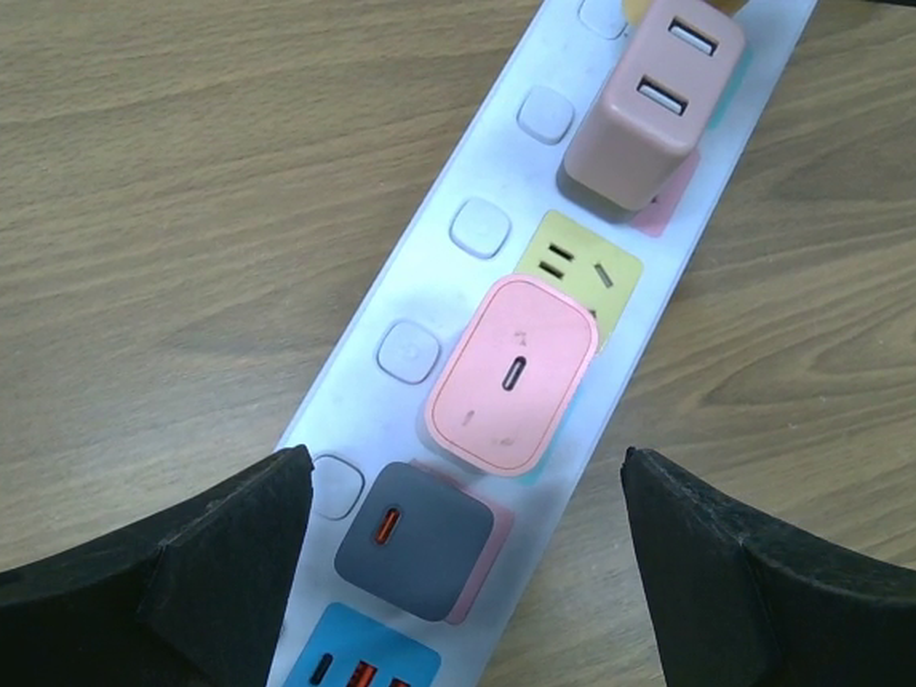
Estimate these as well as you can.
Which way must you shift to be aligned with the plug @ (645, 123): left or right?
Right.
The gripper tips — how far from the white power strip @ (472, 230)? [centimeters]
6.9 cm.
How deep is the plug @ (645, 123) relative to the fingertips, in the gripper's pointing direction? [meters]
0.056 m.
